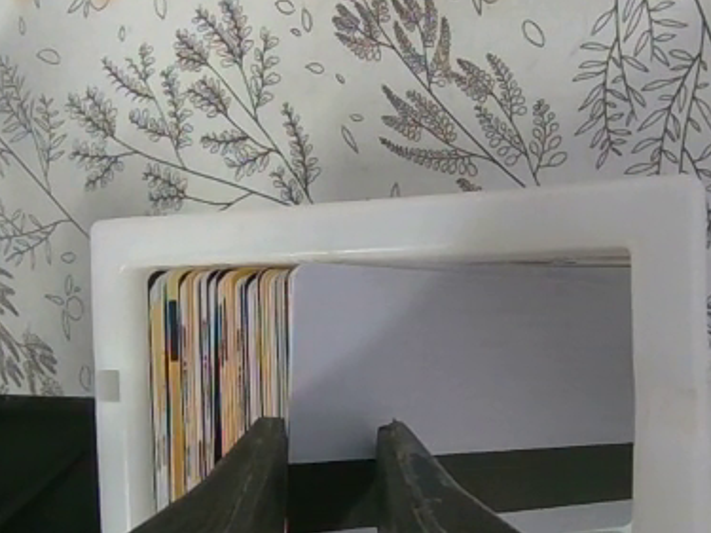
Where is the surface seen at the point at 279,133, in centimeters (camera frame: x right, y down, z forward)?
(-2.2, -3.9, 24.4)

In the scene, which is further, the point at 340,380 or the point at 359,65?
the point at 359,65

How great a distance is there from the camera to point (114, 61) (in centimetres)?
27.3

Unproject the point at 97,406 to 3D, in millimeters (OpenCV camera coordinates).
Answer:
(-55, 30, 172)

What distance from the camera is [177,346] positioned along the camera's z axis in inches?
6.66

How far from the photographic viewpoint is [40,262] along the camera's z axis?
28.9 cm

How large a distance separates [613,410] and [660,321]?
4.3 centimetres

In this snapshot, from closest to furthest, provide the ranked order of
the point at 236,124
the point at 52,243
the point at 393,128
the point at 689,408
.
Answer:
the point at 689,408 → the point at 393,128 → the point at 236,124 → the point at 52,243

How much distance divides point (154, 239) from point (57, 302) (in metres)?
0.14

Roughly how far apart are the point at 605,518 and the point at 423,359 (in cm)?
4.9

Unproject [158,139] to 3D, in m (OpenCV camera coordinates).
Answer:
(-0.063, -0.040, 0.265)

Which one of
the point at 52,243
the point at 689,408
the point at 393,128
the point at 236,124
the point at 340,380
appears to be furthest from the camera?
the point at 52,243

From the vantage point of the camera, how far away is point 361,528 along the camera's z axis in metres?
0.14

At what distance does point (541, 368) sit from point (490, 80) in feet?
0.29

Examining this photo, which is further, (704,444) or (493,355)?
(493,355)

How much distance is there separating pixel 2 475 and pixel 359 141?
0.13 metres

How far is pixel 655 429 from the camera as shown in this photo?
124mm

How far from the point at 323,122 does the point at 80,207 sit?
0.10 m

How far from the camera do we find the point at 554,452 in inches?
6.16

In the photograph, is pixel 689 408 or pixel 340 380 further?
pixel 340 380

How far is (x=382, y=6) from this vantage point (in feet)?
0.76

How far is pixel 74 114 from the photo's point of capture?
281 mm

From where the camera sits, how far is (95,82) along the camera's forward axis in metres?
0.28
